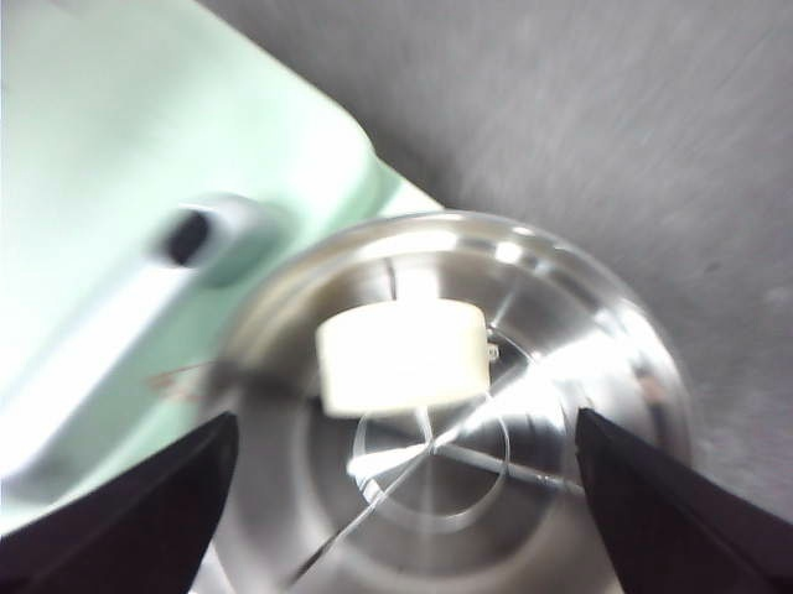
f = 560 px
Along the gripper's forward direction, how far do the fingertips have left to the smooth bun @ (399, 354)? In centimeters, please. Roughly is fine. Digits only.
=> 6
